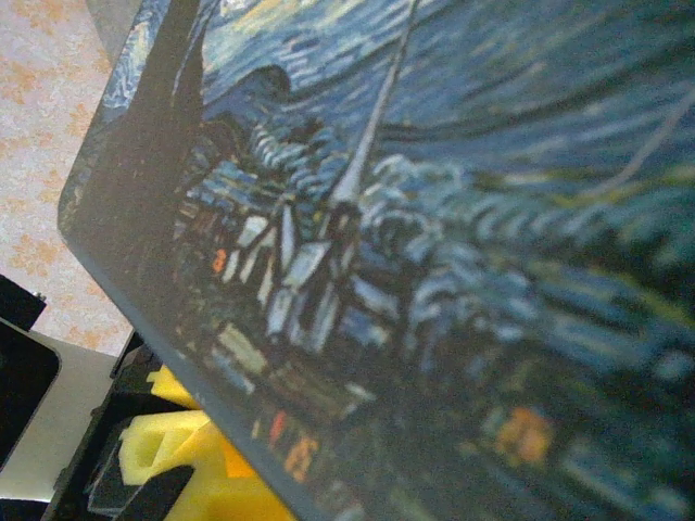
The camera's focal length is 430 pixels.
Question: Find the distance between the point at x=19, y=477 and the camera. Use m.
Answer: 0.165

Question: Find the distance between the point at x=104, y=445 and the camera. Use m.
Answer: 0.137

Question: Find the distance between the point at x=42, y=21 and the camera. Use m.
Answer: 0.530

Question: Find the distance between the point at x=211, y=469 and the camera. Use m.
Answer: 0.062

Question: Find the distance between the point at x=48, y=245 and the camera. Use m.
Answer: 0.577

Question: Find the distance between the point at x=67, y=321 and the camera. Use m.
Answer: 0.609

